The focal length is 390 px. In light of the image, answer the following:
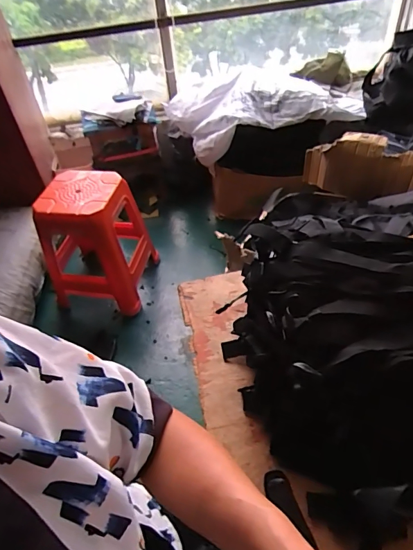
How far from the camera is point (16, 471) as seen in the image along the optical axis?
0.738 feet

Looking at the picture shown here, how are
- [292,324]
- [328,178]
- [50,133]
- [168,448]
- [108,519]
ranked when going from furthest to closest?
[50,133] → [328,178] → [292,324] → [168,448] → [108,519]

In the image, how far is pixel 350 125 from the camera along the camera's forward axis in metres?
1.53

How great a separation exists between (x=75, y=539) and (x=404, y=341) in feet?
1.23

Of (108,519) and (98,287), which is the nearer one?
(108,519)

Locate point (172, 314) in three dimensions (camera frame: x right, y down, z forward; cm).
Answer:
(-12.9, 15.0, 150.0)

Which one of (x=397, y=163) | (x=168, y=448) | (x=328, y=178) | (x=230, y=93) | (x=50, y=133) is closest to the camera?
(x=168, y=448)

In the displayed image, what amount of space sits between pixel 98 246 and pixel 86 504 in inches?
45.65

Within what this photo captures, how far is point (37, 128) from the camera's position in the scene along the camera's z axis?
1839 mm

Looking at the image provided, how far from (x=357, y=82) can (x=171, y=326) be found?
144.5 centimetres

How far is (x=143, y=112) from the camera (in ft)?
5.78

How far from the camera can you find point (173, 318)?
4.859 ft

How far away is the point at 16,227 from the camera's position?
160.3cm

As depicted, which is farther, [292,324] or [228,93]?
[228,93]

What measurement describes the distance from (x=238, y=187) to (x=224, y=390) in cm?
129.0

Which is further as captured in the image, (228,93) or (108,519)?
(228,93)

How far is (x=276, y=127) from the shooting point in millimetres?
1512

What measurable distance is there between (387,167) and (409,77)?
1.254ft

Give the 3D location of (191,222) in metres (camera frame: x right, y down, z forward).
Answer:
(-0.072, -0.254, 1.899)

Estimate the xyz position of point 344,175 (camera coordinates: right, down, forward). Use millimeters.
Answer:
(463, -335, 1315)

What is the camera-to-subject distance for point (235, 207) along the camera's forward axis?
1799mm

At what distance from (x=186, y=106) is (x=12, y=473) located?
5.772 ft

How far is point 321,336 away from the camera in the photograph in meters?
0.45
